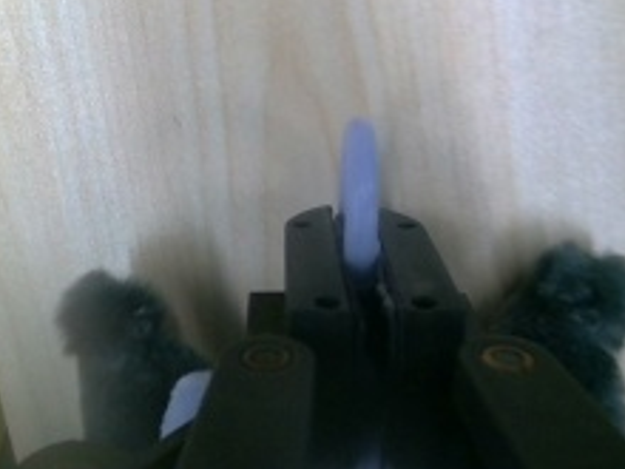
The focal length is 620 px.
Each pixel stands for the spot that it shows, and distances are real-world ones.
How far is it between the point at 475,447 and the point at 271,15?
0.077 metres

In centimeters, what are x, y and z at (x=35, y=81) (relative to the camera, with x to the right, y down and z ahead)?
(-5.3, -3.0, 11.6)

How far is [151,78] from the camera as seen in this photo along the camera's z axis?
113 millimetres

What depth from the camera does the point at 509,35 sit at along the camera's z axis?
0.104 metres

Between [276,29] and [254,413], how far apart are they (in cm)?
7.1

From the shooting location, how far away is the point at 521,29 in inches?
4.06

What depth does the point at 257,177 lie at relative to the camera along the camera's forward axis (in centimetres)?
11.5

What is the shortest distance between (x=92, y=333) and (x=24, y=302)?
0.021 m

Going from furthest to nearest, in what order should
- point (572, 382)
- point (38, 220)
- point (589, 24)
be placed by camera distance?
point (38, 220) > point (589, 24) > point (572, 382)

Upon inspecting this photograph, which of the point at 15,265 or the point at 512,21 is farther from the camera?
the point at 15,265

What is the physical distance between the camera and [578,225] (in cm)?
10.9

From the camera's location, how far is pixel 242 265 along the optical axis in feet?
0.389

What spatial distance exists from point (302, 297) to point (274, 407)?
0.018 m

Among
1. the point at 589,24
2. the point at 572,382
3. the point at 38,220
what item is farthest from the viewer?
the point at 38,220

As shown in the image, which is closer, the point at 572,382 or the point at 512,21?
the point at 572,382

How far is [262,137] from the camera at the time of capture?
4.44 inches

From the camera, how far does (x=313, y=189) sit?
0.371ft

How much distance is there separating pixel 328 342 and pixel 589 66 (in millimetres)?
66

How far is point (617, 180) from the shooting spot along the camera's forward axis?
4.19 inches

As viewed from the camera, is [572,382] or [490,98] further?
[490,98]

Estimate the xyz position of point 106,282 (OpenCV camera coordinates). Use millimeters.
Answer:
(-41, 10, 122)

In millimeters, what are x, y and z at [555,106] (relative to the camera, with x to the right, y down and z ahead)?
(41, -22, 105)
